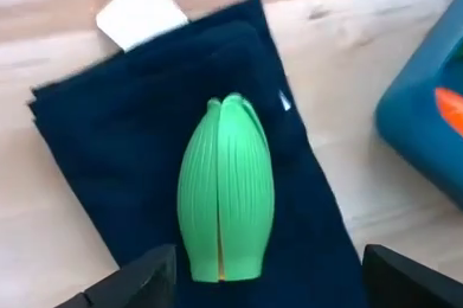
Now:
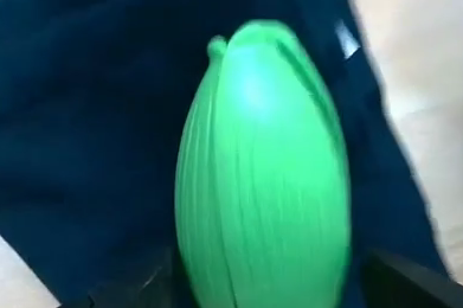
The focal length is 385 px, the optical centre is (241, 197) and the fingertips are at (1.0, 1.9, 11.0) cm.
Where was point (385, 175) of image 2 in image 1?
[308, 177]
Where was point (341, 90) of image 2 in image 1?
[281, 129]
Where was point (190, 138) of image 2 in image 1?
[193, 148]
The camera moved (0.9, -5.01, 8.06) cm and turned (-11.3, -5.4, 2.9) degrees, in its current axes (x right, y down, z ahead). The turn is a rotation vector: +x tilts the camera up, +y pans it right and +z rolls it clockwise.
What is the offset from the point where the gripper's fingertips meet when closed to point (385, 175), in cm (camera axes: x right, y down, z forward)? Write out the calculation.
In image 1: (308, 177)
Lens distortion: small
Corrected for the turn = (308, 177) rotated by (11.3, 5.4, -2.9) degrees = (346, 93)
Disparity in y = 93 - 175 = -82 px
Pixels from centre = 93 - 197 = -104 px
Depth = (focal length * move down - pixels from centre * move ahead) / disparity = (385 * (-5.01) - (-104) * 8.06) / (-82) = (-1928.85 - (-838.24)) / (-82) = -1090.61 / (-82) = 13.3 cm
Right of the camera = (x - centre x) * depth / focal length = (385 - 241) * 13.3 / 385 = 5.0 cm
Down from the camera = (y - centre y) * depth / focal length = (175 - 197) * 13.3 / 385 = -0.8 cm
From the fingertips = (right, down, depth) - fingertips = (5.0, -0.8, 13.3) - (1.0, 1.9, 11.0) = (4.0, -2.7, 2.3) cm
Would closing now pinch that exact spot? no
